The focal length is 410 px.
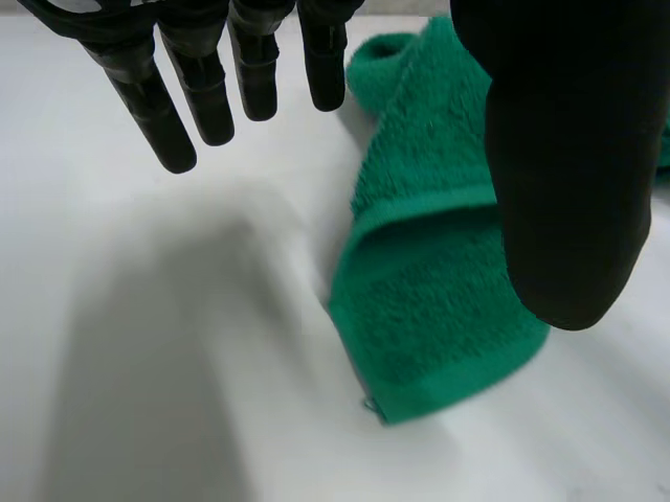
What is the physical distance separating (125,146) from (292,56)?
0.868 ft

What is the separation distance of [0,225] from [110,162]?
7.4 centimetres

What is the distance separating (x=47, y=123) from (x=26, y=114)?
26 mm

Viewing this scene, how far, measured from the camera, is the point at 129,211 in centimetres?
22.6

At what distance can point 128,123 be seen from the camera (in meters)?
0.300

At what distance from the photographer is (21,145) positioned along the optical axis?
0.867ft

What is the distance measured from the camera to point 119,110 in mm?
318

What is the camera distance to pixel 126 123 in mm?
301

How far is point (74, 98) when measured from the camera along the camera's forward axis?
1.082ft

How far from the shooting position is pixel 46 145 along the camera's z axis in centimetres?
26.6

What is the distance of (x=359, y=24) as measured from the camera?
0.700 metres

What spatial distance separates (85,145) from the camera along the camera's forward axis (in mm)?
270

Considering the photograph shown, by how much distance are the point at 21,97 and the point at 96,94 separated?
54 millimetres

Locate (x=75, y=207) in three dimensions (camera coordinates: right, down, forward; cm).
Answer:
(-14.2, -2.6, 22.3)

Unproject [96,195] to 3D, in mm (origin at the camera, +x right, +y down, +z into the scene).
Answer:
(-136, -34, 232)

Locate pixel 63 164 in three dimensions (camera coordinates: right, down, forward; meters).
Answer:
(-0.168, -0.056, 0.252)
